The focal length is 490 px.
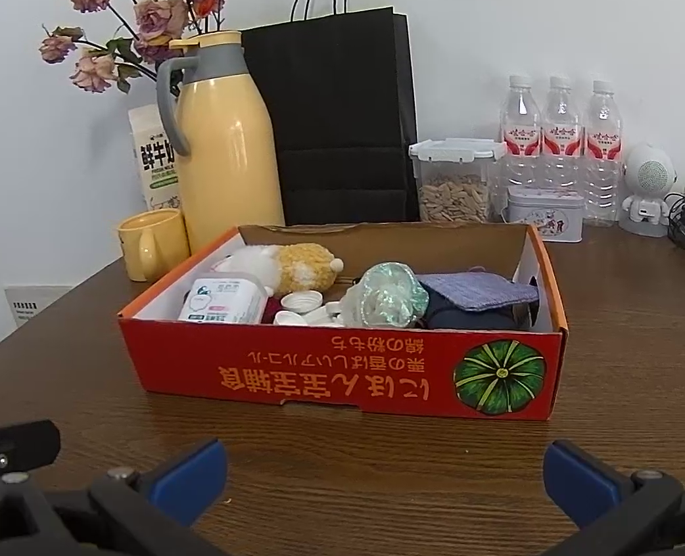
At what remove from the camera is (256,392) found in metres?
0.348

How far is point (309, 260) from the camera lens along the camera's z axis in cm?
48.7

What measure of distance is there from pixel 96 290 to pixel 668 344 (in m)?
0.693

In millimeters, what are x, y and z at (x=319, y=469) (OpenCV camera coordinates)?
(-16, 118, 286)

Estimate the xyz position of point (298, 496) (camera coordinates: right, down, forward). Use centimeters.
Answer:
(-2.8, 12.7, 26.7)

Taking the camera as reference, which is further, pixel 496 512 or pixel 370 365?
pixel 370 365

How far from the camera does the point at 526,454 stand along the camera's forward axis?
0.904 feet

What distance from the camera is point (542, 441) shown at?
283mm

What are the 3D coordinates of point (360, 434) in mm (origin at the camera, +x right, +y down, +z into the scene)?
(11, 103, 314)

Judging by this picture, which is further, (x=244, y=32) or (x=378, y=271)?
(x=244, y=32)

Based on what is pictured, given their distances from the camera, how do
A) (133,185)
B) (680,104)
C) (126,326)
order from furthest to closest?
(133,185) → (680,104) → (126,326)

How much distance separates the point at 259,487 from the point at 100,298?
434mm

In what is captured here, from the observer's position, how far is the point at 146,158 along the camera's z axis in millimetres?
704

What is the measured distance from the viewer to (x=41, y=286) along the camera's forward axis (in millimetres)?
1170

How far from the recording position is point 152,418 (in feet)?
1.146

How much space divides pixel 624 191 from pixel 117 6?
39.22 inches

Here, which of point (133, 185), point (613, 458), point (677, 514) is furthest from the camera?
point (133, 185)

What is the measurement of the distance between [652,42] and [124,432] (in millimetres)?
835

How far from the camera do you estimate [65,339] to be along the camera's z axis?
50.2cm

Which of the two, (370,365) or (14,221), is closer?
(370,365)

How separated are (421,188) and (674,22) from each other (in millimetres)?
496

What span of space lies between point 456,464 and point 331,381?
100mm

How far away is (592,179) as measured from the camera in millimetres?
646
